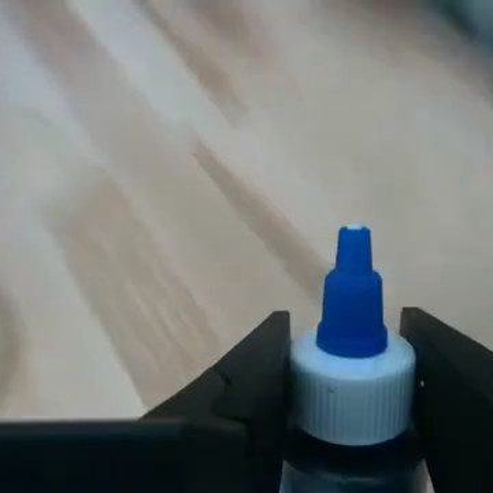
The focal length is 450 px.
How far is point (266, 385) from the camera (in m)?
0.071
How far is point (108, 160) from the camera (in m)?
0.278
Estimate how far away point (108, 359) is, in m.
0.225
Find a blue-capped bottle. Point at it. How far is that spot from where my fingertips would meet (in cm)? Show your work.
Where the fingertips would meet: at (350, 328), depth ≈ 11.0 cm
Blue-capped bottle: at (351, 449), depth ≈ 8.7 cm
Ahead = object depth − fingertip depth = 8.7 − 11.0 = -2.3 cm
Right of the fingertips ≈ -0.2 cm
Down from the fingertips ≈ 2.0 cm
Straight-line distance = √(ahead² + right² + down²) = √((-2.3)² + (-0.2)² + 2.0²) = 3.1 cm
